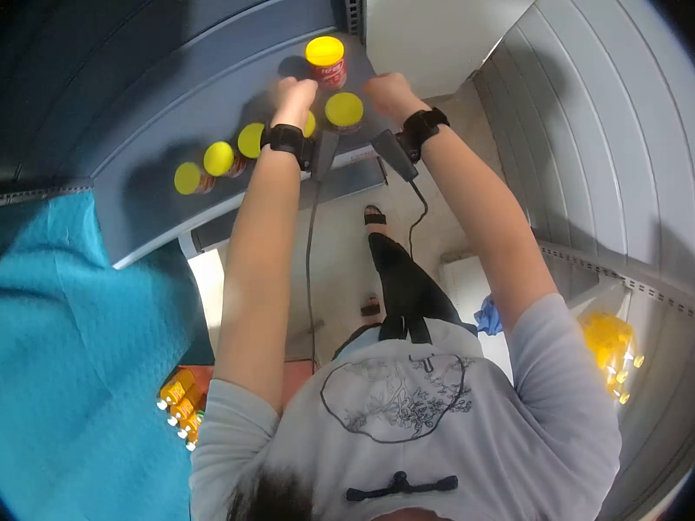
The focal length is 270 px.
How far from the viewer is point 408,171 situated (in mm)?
311

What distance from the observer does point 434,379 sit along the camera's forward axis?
21.7cm

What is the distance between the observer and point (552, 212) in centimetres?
80.6

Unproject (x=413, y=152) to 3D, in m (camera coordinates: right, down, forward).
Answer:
(0.080, -0.130, 0.296)

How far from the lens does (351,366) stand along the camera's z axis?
0.273m

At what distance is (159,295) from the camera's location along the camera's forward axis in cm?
77.4

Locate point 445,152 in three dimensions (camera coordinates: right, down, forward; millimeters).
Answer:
(109, -120, 266)

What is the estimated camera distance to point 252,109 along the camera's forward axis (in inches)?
18.96

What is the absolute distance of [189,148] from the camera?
1.695 ft

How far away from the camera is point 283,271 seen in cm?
26.7

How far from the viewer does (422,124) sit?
27.2 centimetres
